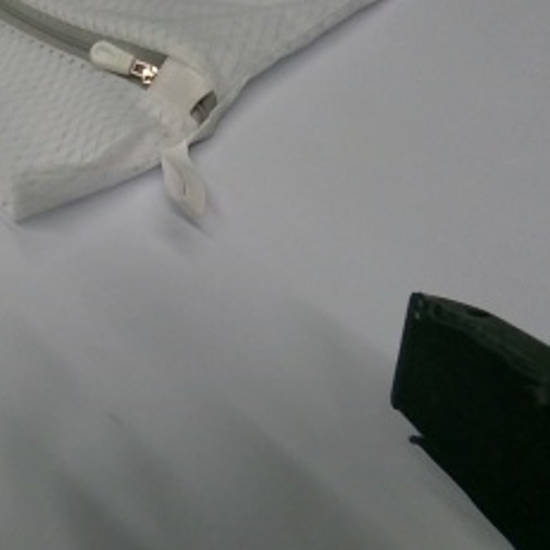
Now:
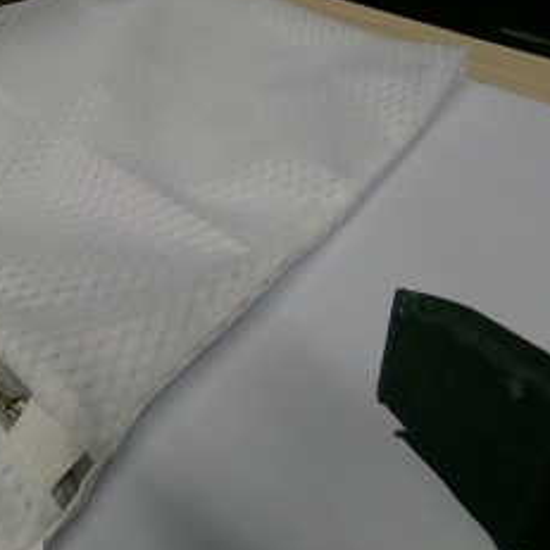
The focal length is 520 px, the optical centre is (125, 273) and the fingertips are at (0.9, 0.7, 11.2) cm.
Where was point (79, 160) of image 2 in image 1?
out of view
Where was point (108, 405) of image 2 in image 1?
[227, 66]
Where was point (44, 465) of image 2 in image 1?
[181, 98]
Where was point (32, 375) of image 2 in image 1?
[166, 44]
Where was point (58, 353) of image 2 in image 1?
[185, 31]
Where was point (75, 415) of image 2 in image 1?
[203, 65]
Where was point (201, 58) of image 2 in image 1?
out of view
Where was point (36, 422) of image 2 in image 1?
[171, 75]
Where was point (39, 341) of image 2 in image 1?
[168, 25]
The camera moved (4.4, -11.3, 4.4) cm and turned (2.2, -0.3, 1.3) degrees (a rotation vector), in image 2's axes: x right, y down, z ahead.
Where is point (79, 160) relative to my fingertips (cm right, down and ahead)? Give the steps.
Same point in image 1: out of view, so can't triangulate
Depth by eye ~ 24.8 cm
Right of the camera = (x - centre x) * depth / focal length = (79 - 125) * 24.8 / 520 = -2.2 cm
Down from the camera = (y - centre y) * depth / focal length = (160 - 273) * 24.8 / 520 = -5.4 cm
Offset = (right, down, depth) - fingertips = (-2.2, -5.4, 24.8) - (0.9, 0.7, 11.2) = (-3.1, -6.1, 13.6) cm
Would closing now pinch that exact spot? no
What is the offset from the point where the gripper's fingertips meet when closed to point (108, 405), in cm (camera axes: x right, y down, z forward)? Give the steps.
Same point in image 1: (227, 66)
Lens distortion: small
Without the rotation = (227, 66) rotated by (-2.2, 0.3, -1.3) degrees = (224, 86)
Parallax in y = 86 - 405 = -319 px
Pixels from centre = 86 - 273 = -187 px
Depth = (focal length * move down - pixels from centre * move ahead) / parallax = (520 * (-11.3) - (-187) * 4.4) / (-319) = (-5876 - (-822.8)) / (-319) = -5053.2 / (-319) = 15.8 cm
Right of the camera = (x - centre x) * depth / focal length = (108 - 125) * 15.8 / 520 = -0.5 cm
Down from the camera = (y - centre y) * depth / focal length = (405 - 273) * 15.8 / 520 = 4.0 cm
Offset = (right, down, depth) - fingertips = (-0.5, 4.0, 15.8) - (0.9, 0.7, 11.2) = (-1.4, 3.3, 4.6) cm
Would closing now pinch that exact spot? no
